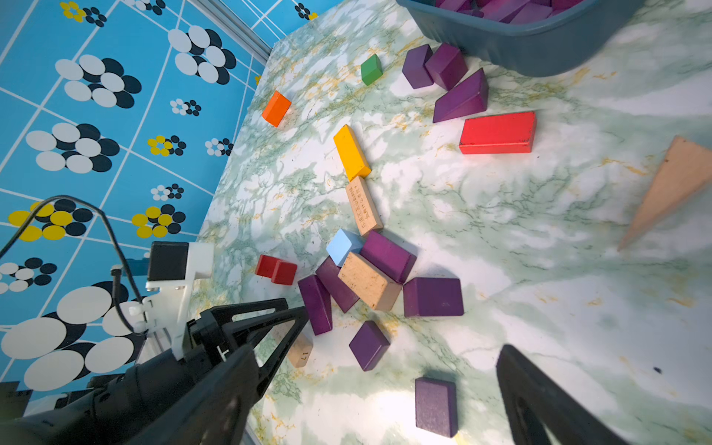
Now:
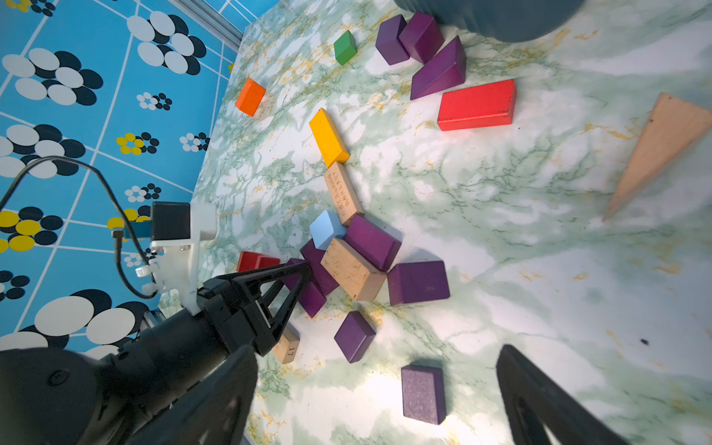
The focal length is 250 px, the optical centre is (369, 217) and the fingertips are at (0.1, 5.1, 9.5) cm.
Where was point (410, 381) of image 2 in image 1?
[424, 393]
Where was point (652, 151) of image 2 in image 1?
[667, 189]
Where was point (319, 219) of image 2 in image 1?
[337, 233]
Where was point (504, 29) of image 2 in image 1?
[526, 64]
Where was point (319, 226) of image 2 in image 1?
[336, 241]
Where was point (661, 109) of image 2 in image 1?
[675, 151]
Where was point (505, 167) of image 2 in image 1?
[524, 193]
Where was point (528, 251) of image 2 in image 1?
[544, 274]
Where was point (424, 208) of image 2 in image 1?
[442, 226]
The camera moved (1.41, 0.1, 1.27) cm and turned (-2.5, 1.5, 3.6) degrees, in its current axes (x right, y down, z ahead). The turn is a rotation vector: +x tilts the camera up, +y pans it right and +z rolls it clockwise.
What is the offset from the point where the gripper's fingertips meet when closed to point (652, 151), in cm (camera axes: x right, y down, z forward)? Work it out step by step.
Same point in image 1: (667, 189)
Lens distortion: small, but non-square pixels can throw off triangulation
Estimated depth ≈ 13.0 cm
Right of the camera ≈ 14.8 cm
Down from the camera ≈ -3.2 cm
From the fingertips = (right, down, depth) - fingertips = (14.8, -3.2, 13.0) - (0.1, 5.1, 9.5) = (14.7, -8.3, 3.5) cm
If I closed now, would that point be between the fingertips? no
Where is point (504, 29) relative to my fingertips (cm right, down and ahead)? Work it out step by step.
Same point in image 1: (526, 64)
Lens distortion: small, but non-square pixels can throw off triangulation
Estimated depth ≈ 19.9 cm
Right of the camera ≈ 10.7 cm
Down from the camera ≈ -14.1 cm
From the fingertips = (right, down, depth) - fingertips = (10.7, -14.1, 19.9) - (0.1, 5.1, 9.5) = (10.6, -19.2, 10.4) cm
If I closed now, would that point be between the fingertips? no
